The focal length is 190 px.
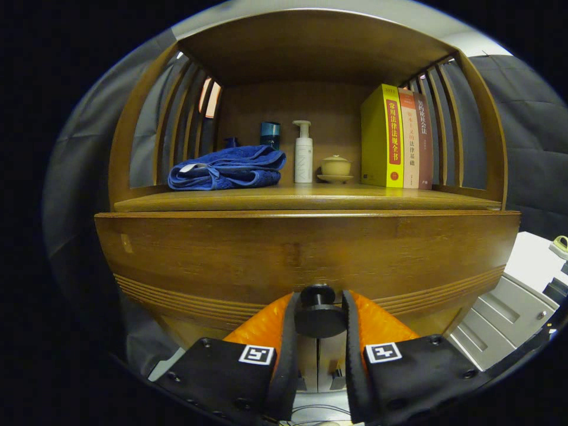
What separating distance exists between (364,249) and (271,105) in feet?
1.81

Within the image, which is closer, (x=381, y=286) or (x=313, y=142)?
(x=381, y=286)

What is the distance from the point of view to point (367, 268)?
14.2 cm

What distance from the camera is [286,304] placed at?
4.93 inches

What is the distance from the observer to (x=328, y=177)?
0.46 metres

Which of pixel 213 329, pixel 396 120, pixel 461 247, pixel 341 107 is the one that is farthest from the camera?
pixel 341 107

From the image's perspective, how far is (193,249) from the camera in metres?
0.15

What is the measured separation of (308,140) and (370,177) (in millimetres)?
194

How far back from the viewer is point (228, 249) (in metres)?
0.15

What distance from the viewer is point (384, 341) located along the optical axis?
0.209 feet

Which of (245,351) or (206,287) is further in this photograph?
(206,287)

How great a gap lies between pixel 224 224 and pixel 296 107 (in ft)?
1.67

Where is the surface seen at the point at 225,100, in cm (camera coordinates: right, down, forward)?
(-20.8, -40.8, 50.4)

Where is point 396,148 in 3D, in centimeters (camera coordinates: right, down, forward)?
(21.8, -15.5, 32.1)

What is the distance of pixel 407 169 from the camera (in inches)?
12.80

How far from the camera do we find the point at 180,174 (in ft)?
0.96

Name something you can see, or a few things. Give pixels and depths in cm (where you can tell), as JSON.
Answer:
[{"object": "bench", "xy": [305, 198]}, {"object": "drawer knob", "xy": [318, 313], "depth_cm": 10.8}, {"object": "towel", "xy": [226, 168], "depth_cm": 25.6}]

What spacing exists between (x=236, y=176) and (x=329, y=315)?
0.23 m
